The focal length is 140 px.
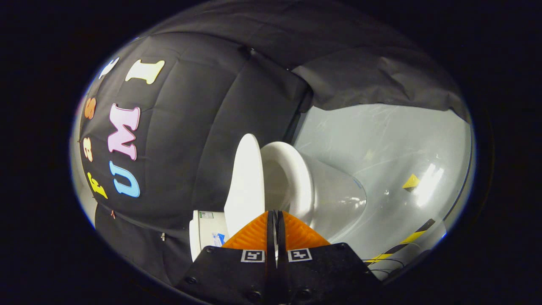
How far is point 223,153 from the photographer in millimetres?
875

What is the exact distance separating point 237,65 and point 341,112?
0.787 metres

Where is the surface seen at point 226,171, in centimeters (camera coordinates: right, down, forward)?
(-35.4, 13.7, 94.5)

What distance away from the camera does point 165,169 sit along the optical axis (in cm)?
68.7

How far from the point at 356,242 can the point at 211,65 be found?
53.50 inches

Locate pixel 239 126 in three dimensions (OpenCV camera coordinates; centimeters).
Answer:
(-23.1, -21.6, 85.1)

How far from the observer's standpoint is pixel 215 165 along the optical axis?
88.0 cm

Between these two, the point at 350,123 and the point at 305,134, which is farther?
the point at 305,134

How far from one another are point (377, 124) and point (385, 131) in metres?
0.068

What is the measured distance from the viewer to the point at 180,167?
0.745 metres

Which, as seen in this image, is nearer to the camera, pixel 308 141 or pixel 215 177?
pixel 215 177

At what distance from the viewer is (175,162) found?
71.6 cm

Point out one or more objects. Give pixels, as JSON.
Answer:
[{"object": "glossy pale grey floor", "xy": [402, 139]}, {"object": "bowl", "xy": [338, 199]}, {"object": "yellow-and-black striped tape", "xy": [406, 242]}, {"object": "white seat ring", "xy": [296, 178]}, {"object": "small yellow marker", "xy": [410, 182]}, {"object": "white toilet lid", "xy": [245, 182]}]

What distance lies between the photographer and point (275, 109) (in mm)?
933

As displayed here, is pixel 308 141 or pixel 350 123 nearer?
pixel 350 123

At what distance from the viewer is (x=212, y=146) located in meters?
0.813

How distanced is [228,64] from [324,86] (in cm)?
67.3

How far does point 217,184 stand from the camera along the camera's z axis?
0.947m
